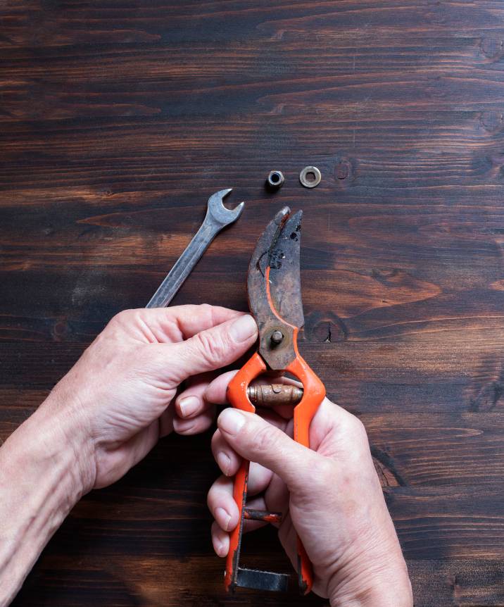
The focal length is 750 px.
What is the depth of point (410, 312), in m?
0.447
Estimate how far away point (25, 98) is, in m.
0.468
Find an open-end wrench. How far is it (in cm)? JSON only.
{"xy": [196, 248], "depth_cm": 44.5}
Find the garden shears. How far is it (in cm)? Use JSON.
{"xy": [272, 358], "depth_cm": 39.1}
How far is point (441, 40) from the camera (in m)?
0.456
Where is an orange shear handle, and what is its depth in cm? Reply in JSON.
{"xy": [300, 437], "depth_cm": 38.4}
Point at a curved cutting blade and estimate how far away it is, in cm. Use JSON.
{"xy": [278, 288], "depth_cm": 40.3}
